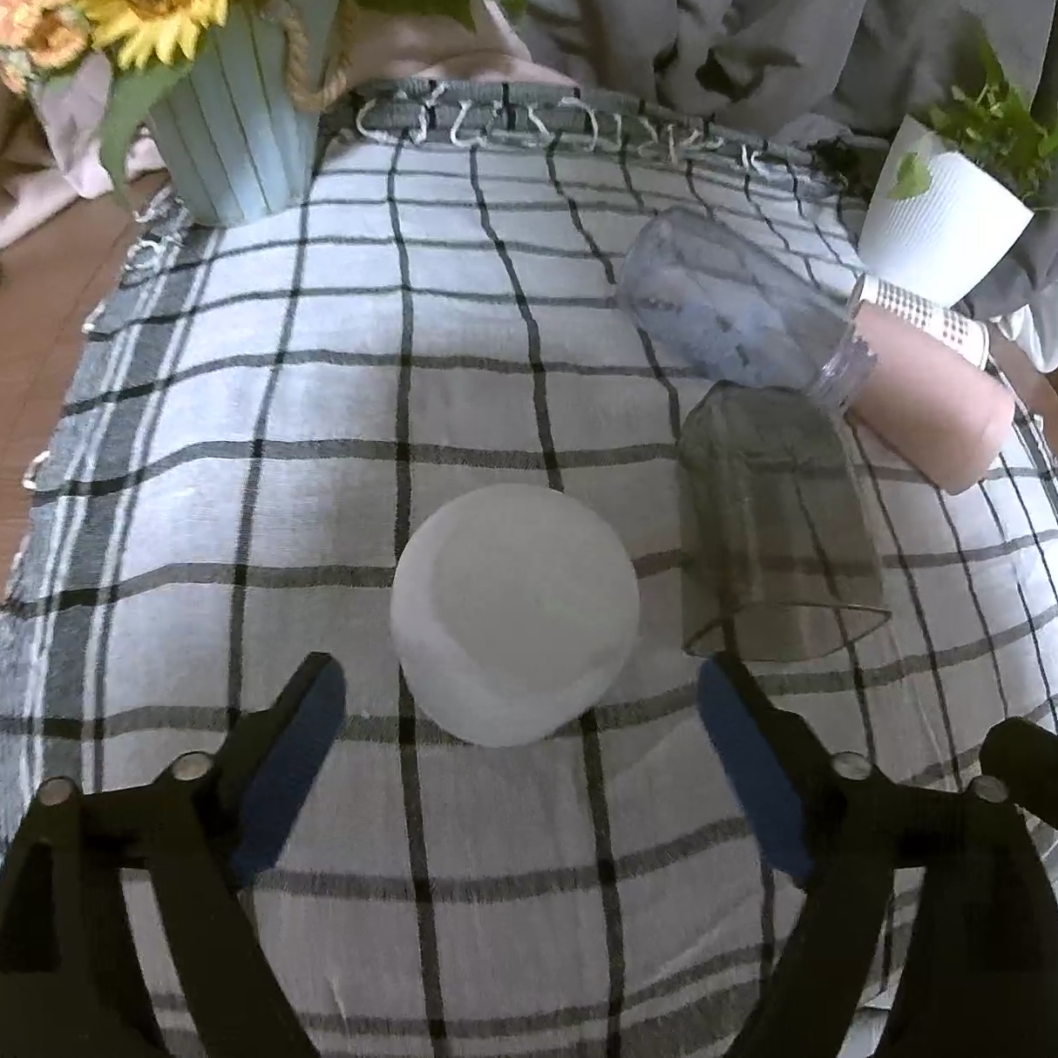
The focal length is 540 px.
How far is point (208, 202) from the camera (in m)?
0.27
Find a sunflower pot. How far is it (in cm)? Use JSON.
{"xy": [233, 143], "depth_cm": 22.8}
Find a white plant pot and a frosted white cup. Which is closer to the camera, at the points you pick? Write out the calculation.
White plant pot: pixel (936, 241), depth ≈ 29.7 cm
Frosted white cup: pixel (515, 592), depth ≈ 12.1 cm
Compare the depths: 12.1 < 29.7
Closer: frosted white cup
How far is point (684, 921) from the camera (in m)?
0.14
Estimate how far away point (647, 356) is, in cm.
25.9
